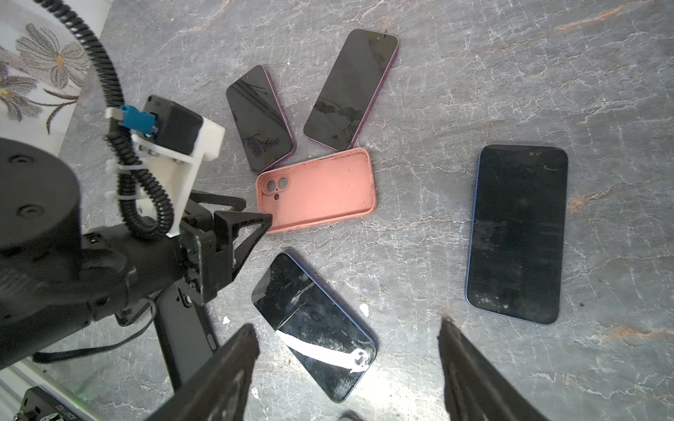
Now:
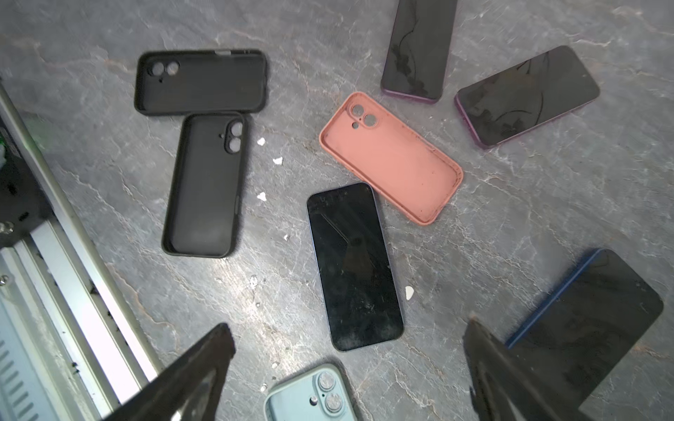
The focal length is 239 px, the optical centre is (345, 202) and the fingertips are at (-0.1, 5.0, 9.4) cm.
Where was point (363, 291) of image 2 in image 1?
[327, 338]
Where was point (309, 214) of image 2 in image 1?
[259, 309]
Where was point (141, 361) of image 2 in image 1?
out of view
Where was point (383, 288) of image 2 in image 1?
[340, 323]
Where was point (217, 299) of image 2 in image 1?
out of view
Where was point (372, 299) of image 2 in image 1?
[337, 339]
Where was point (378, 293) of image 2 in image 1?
[339, 330]
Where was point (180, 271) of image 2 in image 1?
out of view
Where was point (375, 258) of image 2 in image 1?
[320, 304]
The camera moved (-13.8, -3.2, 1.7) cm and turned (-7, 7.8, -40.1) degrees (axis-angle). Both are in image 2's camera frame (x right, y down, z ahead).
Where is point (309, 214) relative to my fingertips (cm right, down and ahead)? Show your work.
Match in image 1: (259, 309)
Lens distortion: small
Corrected for the turn = (259, 309) rotated by (7, -7.8, 40.1) degrees = (183, 191)
Parallax in x = 183 - 309 = -126 px
Pixels from centre = 183 - 345 = -162 px
Depth = (focal length * move right - pixels from centre * move ahead) / parallax = (239 * (-13.8) - (-162) * 1.7) / (-126) = (-3298.2 - (-275.4)) / (-126) = -3022.8 / (-126) = 24.0 cm
Right of the camera = (x - centre x) * depth / focal length = (309 - 345) * 24.0 / 239 = -3.6 cm
Down from the camera = (y - centre y) * depth / focal length = (214 - 202) * 24.0 / 239 = 1.2 cm
From the fingertips = (right, down, depth) - fingertips = (-3.6, 1.2, 24.0) - (-0.1, 5.0, 9.4) = (-3.5, -3.8, 14.6) cm
Between the fingers? no
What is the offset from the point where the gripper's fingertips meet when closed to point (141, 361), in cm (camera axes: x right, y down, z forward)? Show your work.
Match in image 1: out of view, so can't triangulate
Depth: about 23.2 cm
Right of the camera: about -19.9 cm
Down from the camera: about 14.6 cm
From the fingertips = (right, down, depth) - fingertips = (-19.9, 14.6, 23.2) - (-0.1, 5.0, 9.4) = (-19.8, 9.6, 13.8) cm
Between the fingers? no
